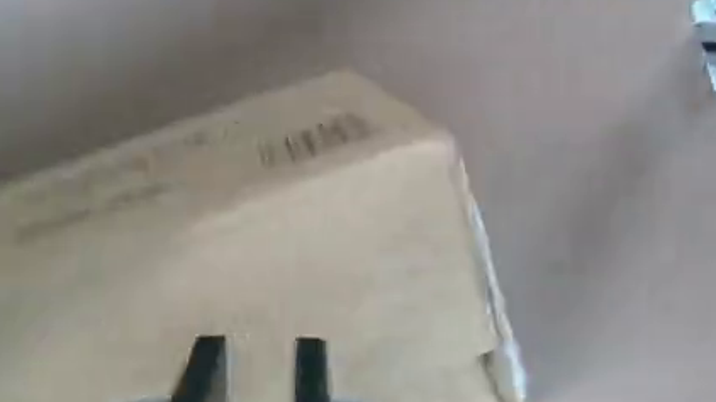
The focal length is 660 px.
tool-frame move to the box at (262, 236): Left 0.4 inches, up 0.1 inches, forward 4.9 inches.
